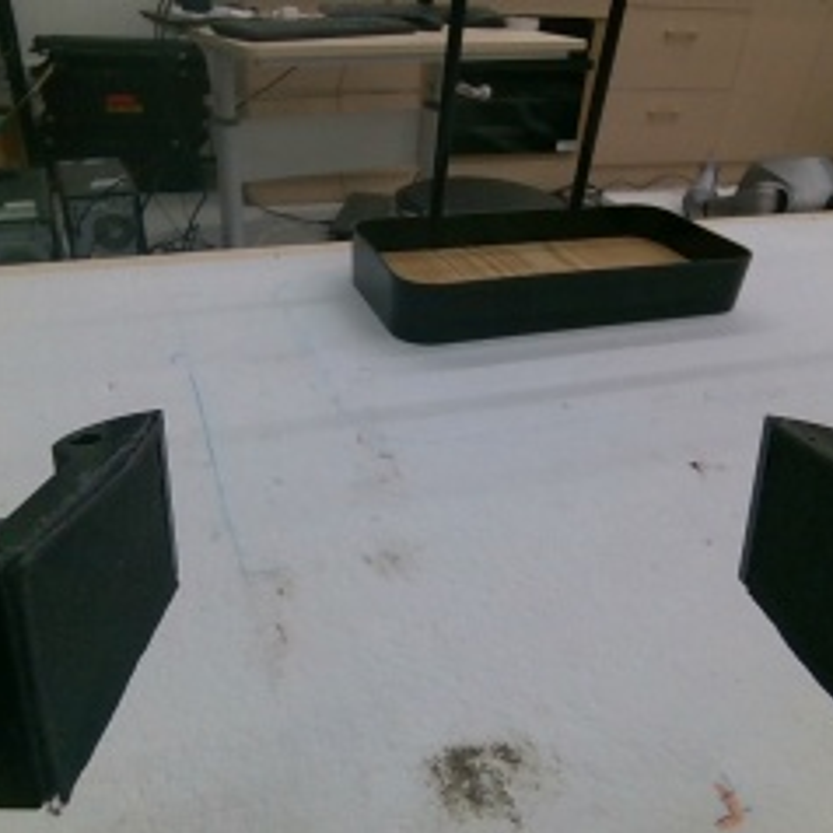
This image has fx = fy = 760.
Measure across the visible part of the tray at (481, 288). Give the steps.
Physical size ≈ 20.3 cm
Edge pixels: (355, 283), (746, 262)
Size in the image = sqrt((746 - 355)^2 + (283 - 262)^2) = 392 px
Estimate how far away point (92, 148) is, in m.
2.660
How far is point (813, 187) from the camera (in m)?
2.138
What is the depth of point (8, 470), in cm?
26.6
